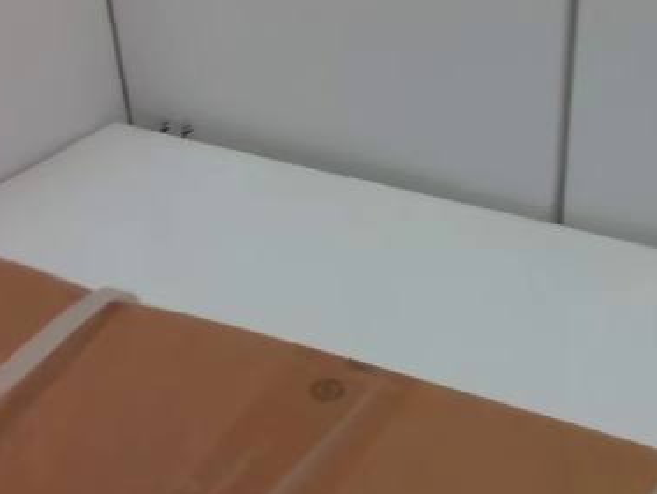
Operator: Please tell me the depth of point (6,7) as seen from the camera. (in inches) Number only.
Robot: 32.4
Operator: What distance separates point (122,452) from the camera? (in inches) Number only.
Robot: 22.5
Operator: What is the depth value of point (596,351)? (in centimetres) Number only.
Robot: 63.1
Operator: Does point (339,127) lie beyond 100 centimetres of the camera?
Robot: no
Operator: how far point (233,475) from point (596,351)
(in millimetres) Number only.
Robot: 226
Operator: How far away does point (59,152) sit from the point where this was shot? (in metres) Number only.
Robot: 0.916
